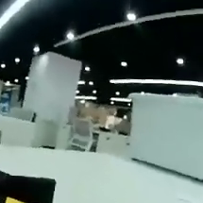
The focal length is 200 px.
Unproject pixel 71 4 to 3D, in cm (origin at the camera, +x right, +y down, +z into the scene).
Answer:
(-47.1, -186.0, 341.4)

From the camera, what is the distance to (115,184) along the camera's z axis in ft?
1.309

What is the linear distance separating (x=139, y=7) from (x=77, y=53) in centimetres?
254.1

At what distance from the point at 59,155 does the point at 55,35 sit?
4.481 metres

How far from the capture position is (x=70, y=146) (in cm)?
366.1

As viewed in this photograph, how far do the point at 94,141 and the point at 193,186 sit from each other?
2.973 metres

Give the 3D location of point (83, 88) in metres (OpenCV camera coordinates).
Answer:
(-0.493, -0.375, 5.602)

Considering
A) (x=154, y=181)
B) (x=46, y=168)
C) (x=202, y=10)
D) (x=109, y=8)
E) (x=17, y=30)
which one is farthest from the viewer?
(x=17, y=30)

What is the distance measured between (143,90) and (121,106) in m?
0.780

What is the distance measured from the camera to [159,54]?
467.0 cm

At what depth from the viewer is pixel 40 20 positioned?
3984mm

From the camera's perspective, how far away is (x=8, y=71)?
16.791 feet

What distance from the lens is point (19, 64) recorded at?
5101 mm

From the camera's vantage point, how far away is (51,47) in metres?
4.923

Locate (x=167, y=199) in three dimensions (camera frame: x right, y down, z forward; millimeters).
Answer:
(145, 191, 359)

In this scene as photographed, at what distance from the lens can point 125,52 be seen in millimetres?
4969

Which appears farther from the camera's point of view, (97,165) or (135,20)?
(135,20)

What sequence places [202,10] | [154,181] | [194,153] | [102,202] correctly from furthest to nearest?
[202,10]
[194,153]
[154,181]
[102,202]

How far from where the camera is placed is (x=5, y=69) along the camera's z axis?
5.107 metres

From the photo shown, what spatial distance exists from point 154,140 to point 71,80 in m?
4.170

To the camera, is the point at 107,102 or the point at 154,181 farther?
the point at 107,102

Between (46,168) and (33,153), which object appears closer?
(46,168)

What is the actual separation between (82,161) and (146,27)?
385.8 centimetres
